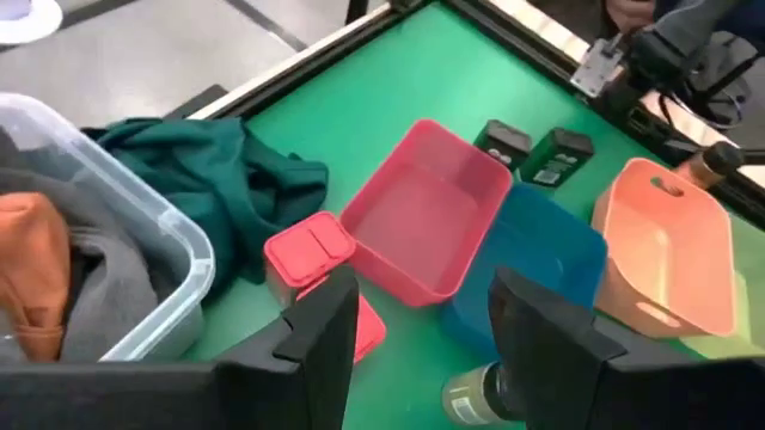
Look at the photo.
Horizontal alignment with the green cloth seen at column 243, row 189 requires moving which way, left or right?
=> Left
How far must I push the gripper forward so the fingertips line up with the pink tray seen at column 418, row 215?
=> 334 mm
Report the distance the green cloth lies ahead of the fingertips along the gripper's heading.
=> 211 mm
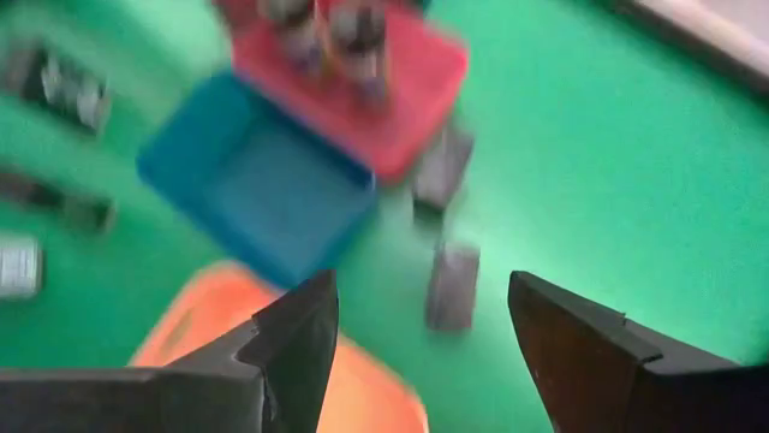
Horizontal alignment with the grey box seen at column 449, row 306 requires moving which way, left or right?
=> Right
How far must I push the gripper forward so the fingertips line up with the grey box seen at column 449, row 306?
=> 131 mm
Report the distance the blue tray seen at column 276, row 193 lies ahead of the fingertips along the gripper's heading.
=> 269 mm
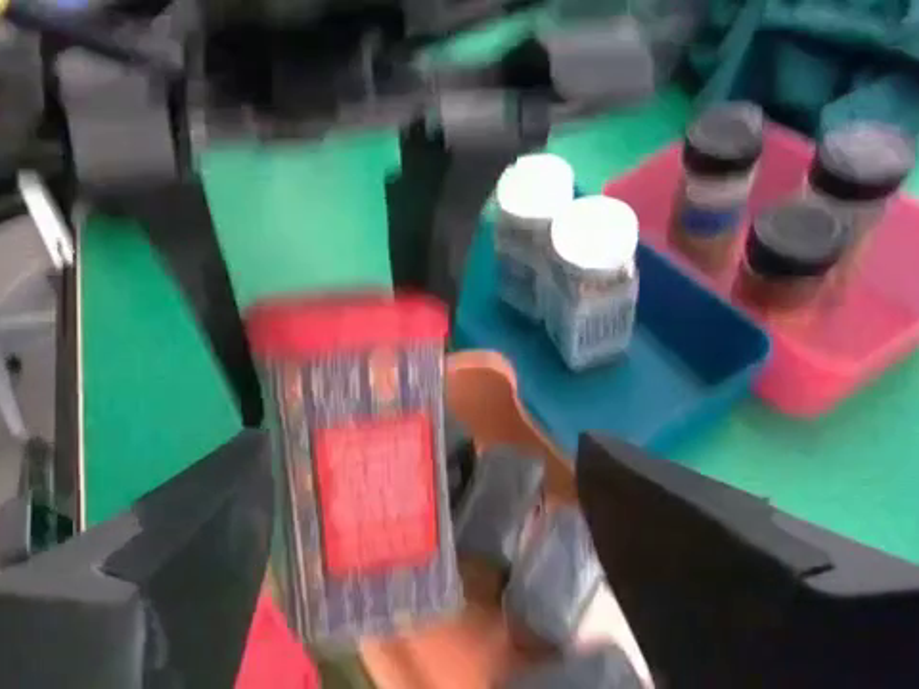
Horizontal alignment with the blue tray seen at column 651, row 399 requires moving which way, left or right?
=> Right
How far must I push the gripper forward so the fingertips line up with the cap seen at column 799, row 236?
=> 219 mm
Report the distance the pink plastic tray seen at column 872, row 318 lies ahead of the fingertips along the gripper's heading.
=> 274 mm
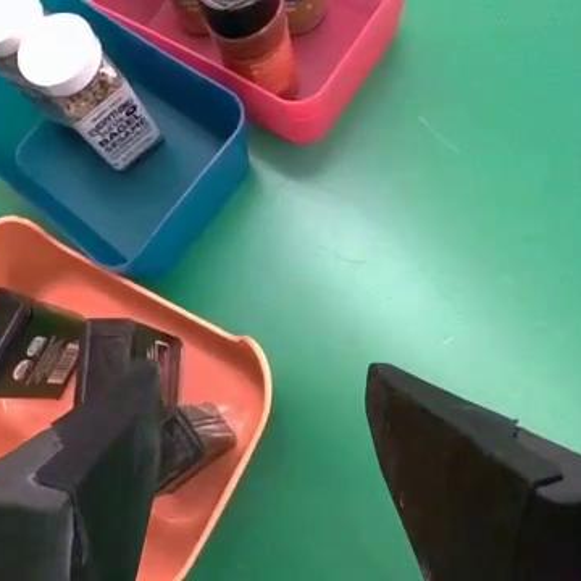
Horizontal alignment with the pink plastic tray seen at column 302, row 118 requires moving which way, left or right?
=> Right
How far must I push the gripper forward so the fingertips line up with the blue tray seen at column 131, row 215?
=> 275 mm
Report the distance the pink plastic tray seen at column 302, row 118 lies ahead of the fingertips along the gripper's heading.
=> 238 mm
